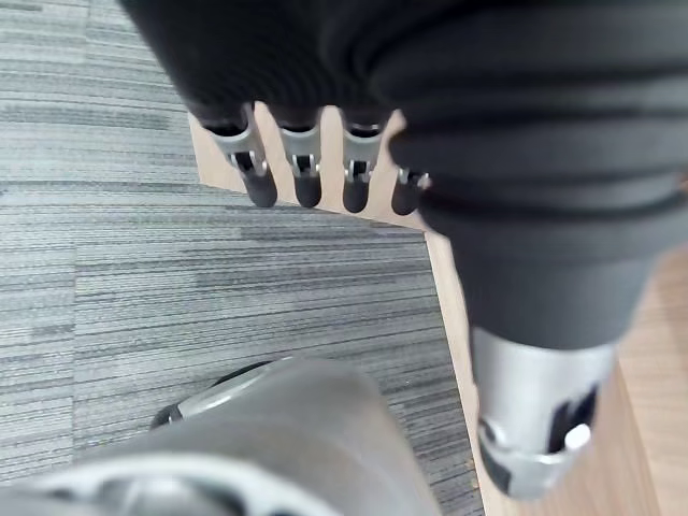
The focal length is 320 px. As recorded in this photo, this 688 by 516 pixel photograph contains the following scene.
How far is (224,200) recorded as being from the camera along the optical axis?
55.1 cm

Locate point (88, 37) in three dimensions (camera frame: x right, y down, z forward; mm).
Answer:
(-456, -398, 553)

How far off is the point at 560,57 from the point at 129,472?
0.134 metres

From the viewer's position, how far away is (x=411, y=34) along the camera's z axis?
0.131 feet

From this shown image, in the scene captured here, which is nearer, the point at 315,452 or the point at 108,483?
the point at 108,483

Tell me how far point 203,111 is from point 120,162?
1.816 feet

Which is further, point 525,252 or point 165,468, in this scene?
point 165,468

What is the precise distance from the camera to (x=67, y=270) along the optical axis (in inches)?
17.92

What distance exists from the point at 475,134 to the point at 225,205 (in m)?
0.564

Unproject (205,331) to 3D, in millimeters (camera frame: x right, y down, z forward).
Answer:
(-222, 97, 490)

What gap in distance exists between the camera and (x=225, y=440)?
0.106 meters

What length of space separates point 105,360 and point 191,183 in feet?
0.965

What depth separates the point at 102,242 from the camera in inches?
18.86

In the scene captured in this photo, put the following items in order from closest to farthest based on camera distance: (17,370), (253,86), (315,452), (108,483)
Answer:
(253,86), (108,483), (315,452), (17,370)

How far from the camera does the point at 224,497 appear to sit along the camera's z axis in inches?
3.64

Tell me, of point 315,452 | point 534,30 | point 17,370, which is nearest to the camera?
point 534,30

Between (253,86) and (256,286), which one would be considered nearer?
(253,86)

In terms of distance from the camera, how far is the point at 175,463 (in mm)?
96

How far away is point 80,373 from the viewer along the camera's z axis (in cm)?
42.9

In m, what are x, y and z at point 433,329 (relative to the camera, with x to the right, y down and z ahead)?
(0.156, 0.118, 0.619)

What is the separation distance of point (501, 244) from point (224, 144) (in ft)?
0.346

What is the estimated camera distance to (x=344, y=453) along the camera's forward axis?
137 mm

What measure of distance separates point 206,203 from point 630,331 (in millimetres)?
804
